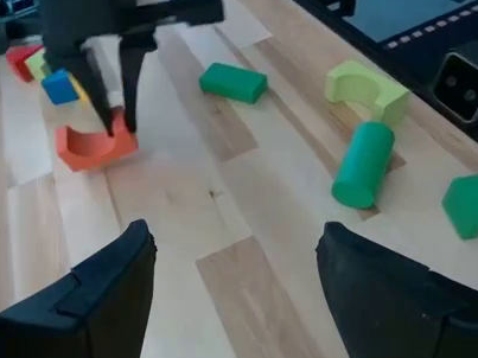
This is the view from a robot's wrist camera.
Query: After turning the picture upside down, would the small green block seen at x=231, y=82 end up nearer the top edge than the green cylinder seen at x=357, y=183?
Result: no
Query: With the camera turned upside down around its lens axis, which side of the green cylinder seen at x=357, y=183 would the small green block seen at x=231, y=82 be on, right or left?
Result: right
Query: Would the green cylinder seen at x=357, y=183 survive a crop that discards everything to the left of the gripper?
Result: yes
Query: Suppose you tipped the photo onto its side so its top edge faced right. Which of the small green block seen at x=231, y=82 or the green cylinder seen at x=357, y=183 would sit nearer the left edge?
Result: the green cylinder
